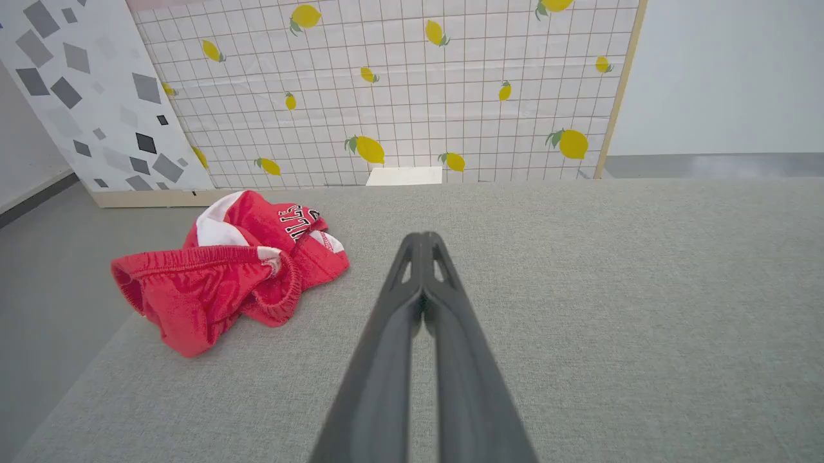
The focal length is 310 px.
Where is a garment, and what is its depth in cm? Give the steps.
Pixel: (259, 253)
Edge pixels: (201, 214), (263, 323)
Size in pixels = sqrt((263 - 201)^2 + (323 - 214)^2) = 125 px
Real size: about 11.2 cm
Distance = focal length * real size / size in pixels = 310 * 11.2 / 125 = 27.8 cm
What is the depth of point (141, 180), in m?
1.13
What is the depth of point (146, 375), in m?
0.25
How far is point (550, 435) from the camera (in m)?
0.19
